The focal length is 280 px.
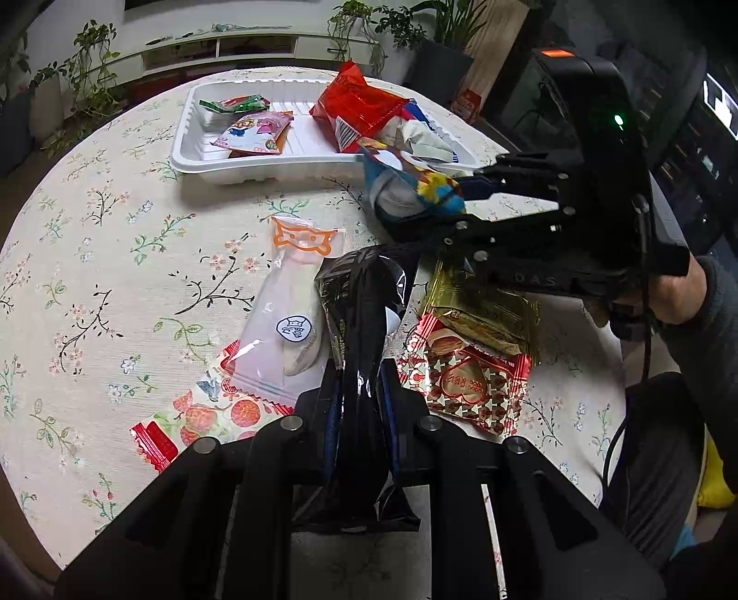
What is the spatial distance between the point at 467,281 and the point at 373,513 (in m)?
0.134

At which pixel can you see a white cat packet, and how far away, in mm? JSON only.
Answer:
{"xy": [286, 314], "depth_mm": 132}

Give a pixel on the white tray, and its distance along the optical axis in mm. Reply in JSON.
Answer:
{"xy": [277, 166], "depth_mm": 169}

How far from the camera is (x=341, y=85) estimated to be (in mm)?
206

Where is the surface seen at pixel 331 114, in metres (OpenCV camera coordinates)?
(-0.025, -0.158, 0.212)

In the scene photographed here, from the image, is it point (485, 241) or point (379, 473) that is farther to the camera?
point (485, 241)

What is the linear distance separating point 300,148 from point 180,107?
0.198 m

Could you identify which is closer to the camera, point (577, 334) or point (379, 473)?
point (379, 473)

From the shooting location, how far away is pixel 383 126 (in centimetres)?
20.3

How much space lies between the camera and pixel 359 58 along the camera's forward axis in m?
1.387

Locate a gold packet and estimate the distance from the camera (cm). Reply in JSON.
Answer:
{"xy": [485, 314], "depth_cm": 15.5}

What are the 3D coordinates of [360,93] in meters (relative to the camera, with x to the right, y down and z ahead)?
(0.000, -0.169, 0.195)

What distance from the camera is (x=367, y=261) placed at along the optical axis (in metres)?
0.119

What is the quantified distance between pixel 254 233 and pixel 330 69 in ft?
6.330

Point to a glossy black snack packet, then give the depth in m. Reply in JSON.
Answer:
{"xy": [358, 300], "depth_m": 0.111}

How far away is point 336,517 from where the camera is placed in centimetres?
7.0

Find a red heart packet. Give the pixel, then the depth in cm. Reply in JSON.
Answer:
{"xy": [466, 388], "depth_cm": 12.7}

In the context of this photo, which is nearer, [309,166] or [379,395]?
[379,395]

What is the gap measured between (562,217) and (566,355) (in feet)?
0.395

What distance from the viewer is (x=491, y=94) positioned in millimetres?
1936

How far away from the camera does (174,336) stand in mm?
117

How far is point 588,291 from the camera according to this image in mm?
95
